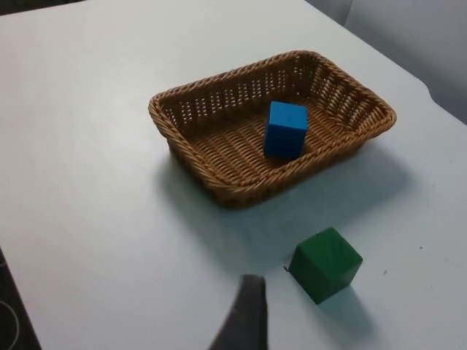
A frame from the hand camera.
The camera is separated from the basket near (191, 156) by 50.1 cm.
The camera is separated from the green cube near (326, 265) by 44.6 cm.
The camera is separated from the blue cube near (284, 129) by 56.6 cm.
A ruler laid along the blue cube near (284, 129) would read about 7.6 cm.
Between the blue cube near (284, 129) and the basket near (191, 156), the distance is 13.6 cm.
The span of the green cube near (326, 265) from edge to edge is 6.8 cm.
